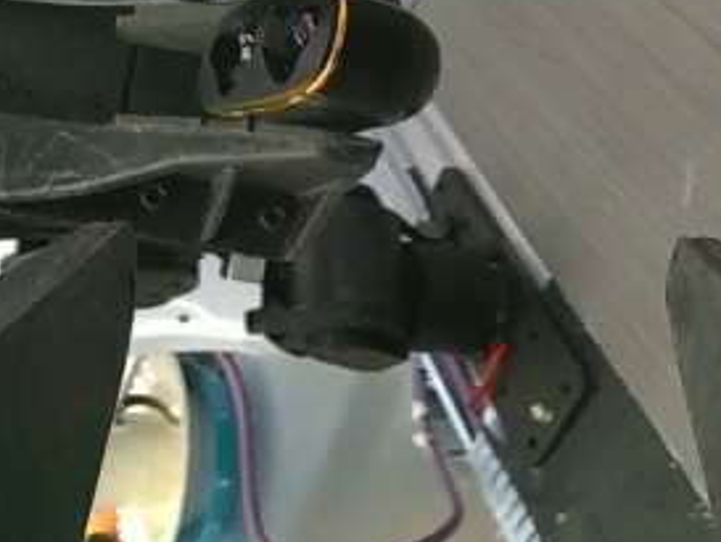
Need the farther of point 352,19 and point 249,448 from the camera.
Point 249,448

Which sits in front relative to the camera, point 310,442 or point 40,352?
Point 40,352

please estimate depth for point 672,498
Roughly 48.2 centimeters

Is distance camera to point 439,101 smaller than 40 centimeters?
No

